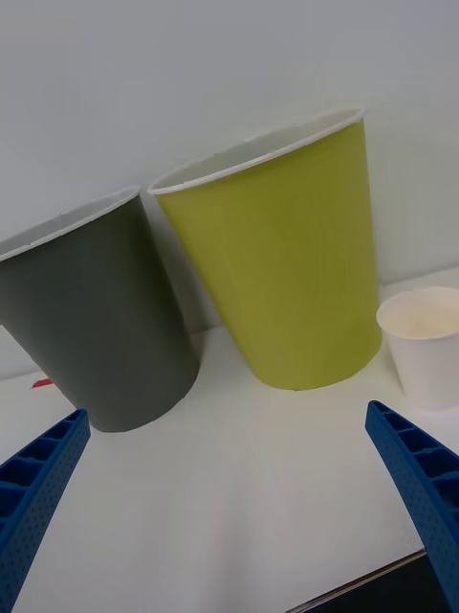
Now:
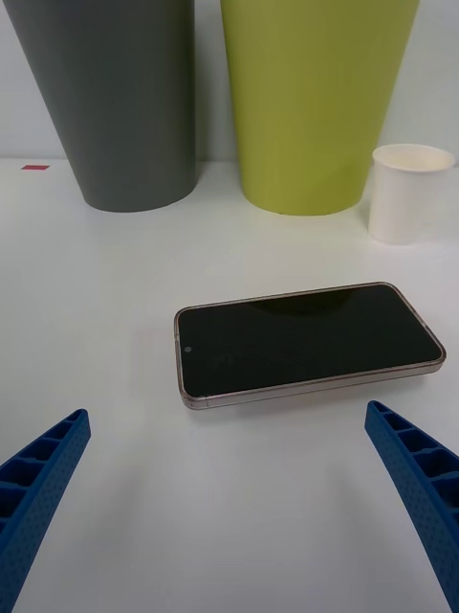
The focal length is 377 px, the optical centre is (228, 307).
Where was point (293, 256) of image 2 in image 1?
[323, 459]
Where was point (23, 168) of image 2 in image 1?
[33, 386]
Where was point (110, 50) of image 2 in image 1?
[70, 297]
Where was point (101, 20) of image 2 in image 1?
[55, 278]
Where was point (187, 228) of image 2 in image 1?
[197, 438]
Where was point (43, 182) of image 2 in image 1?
[51, 400]
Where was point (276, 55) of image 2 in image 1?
[235, 255]
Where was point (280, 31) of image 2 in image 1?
[230, 236]
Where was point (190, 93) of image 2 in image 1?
[166, 292]
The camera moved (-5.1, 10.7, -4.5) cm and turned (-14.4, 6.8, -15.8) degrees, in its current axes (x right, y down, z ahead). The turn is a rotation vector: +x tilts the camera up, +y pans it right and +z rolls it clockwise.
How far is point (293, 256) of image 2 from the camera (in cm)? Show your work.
Match in image 1: (323, 459)
Lens distortion: small
Without the rotation = (323, 459) rotated by (14.4, -6.8, 15.8) degrees = (244, 369)
Parallax in y = 369 - 256 = 113 px
Pixels from centre = 369 - 307 = 62 px
Depth = (focal length × move down - pixels from centre × move ahead) / parallax = (377 × 10.7 - 62 × (-4.5)) / 113 = (4033.9 - (-279)) / 113 = 4312.9 / 113 = 38.2 cm
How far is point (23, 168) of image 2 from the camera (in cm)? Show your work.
Match in image 1: (33, 386)
Lens distortion: small
Without the rotation = (33, 386) rotated by (14.4, -6.8, 15.8) degrees = (-29, 227)
Parallax in y = 227 - 168 = 59 px
Pixels from centre = 227 - 307 = -80 px
Depth = (focal length × move down - pixels from centre × move ahead) / parallax = (377 × 10.7 - (-80) × (-4.5)) / 59 = (4033.9 - 360) / 59 = 3673.9 / 59 = 62.3 cm
